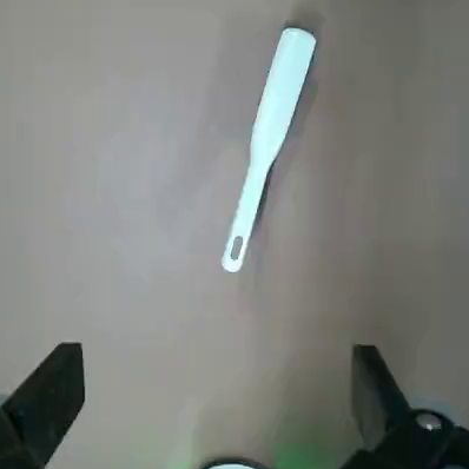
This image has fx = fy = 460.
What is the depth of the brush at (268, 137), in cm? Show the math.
True span ≈ 27.7 cm
Opposite edges: (227, 270), (303, 27)
Span in the image = √((303 − 227)² + (270 − 27)²) = 255 px
Distance from the camera = focal length × true span ÷ span in the image = 460 × 27.7 ÷ 255 = 50.0 cm
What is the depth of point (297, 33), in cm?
48.4
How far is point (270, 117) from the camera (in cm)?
50.7
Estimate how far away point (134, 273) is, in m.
0.615
